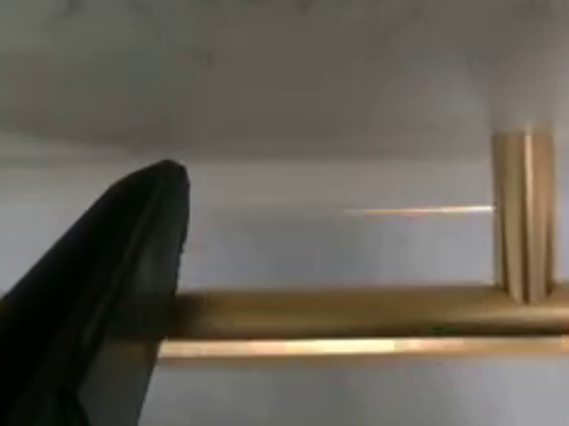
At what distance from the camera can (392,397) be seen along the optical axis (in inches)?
20.90

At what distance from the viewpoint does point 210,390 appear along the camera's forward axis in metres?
0.545

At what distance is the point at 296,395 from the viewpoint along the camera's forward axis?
0.539m

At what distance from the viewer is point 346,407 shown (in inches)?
21.03

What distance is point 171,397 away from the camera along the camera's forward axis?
54.8cm

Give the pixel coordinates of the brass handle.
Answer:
(395, 311)
